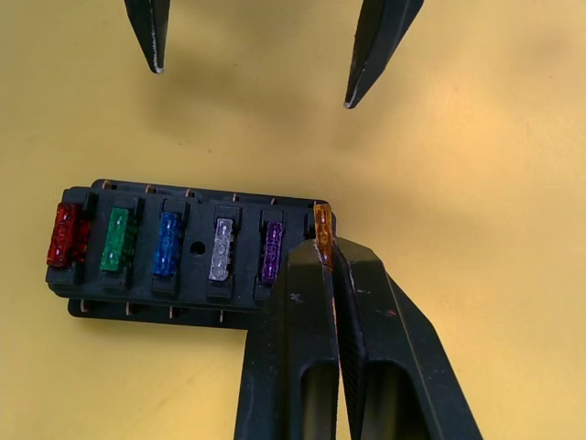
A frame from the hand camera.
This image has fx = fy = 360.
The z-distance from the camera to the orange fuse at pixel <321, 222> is 4.1 in.
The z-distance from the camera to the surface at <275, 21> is 6.2 in.
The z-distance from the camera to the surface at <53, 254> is 3.9 in.
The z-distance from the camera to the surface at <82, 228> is 4.2 in.
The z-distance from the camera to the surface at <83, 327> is 4.9 in.
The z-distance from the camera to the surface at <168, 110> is 5.7 in.
